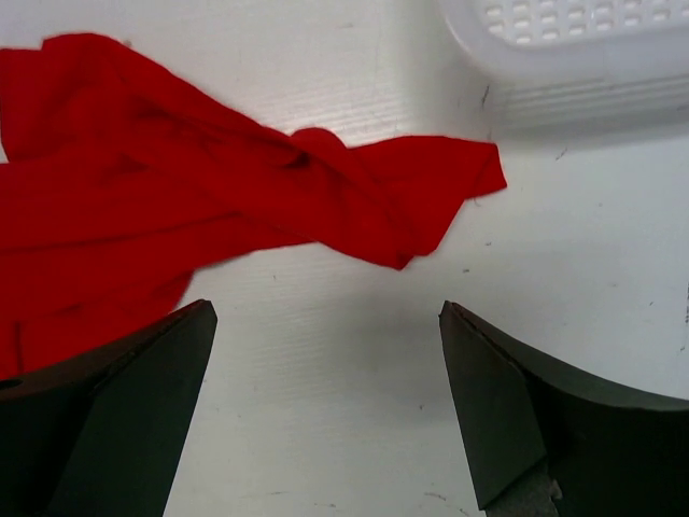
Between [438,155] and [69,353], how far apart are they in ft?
0.94

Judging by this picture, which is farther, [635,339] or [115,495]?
[635,339]

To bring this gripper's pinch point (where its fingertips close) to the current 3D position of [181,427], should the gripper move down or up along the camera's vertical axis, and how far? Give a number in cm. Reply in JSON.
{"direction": "down", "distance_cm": 3.0}

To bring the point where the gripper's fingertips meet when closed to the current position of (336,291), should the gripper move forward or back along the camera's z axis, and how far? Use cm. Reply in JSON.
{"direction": "forward", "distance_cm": 13.5}

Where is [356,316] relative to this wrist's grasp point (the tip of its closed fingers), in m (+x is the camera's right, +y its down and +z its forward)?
(0.014, 0.018, 0.136)

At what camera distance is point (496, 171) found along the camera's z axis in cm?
26.0

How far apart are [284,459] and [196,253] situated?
0.16m

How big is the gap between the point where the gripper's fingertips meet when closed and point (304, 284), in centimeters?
13.7

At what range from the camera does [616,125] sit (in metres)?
0.26

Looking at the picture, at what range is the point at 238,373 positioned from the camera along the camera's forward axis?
0.972 feet

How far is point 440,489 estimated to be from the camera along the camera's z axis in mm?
296

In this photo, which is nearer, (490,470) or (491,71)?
(490,470)

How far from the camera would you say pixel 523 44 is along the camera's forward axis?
25.5cm

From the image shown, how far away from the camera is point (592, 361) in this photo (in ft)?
0.91

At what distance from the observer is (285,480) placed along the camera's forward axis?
30.4 centimetres

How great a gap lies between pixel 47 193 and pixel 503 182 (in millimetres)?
300

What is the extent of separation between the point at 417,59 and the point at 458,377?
0.21 metres

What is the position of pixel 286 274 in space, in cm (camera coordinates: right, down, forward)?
(-3.9, 0.6, 28.5)

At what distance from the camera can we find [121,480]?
8.9 cm

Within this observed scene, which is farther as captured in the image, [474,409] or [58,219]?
[58,219]

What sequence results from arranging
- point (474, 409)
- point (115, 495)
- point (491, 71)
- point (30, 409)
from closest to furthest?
point (30, 409), point (115, 495), point (474, 409), point (491, 71)

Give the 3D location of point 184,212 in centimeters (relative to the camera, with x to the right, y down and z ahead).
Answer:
(-10.1, -3.3, 26.6)

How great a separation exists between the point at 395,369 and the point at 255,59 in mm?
224

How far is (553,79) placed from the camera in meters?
0.26

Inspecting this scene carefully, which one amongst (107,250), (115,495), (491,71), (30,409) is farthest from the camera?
(107,250)

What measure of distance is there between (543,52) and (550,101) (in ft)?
0.10

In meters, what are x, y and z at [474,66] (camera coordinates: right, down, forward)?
(0.080, -0.123, 0.260)
